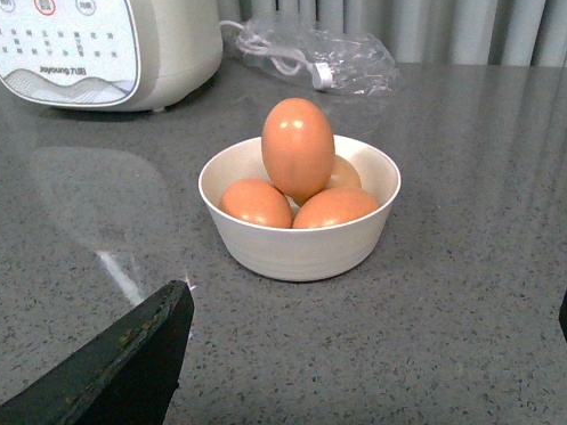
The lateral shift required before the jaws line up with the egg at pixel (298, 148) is 2.7 cm left.
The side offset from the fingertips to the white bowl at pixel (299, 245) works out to 2.5 cm left.
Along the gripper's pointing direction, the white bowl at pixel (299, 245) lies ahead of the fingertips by 10.9 cm.
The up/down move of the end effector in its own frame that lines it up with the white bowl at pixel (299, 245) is 6.7 cm down.
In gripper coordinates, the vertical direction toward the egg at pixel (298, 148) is down.
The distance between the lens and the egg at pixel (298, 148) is 25.3 cm.
